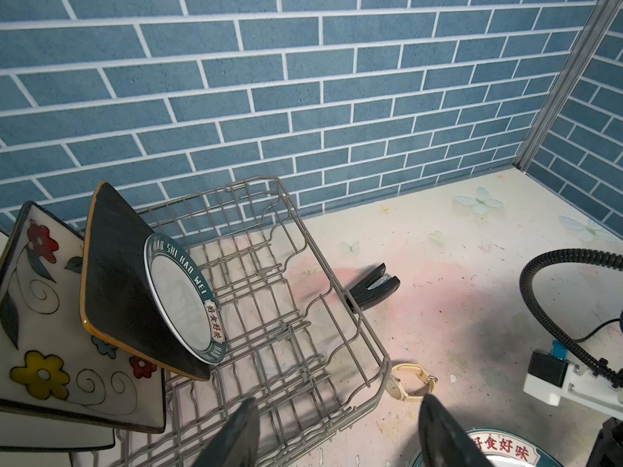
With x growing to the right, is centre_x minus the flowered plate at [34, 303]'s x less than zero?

no

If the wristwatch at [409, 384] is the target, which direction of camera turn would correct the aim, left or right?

right

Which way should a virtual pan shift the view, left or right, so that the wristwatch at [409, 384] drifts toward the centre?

right

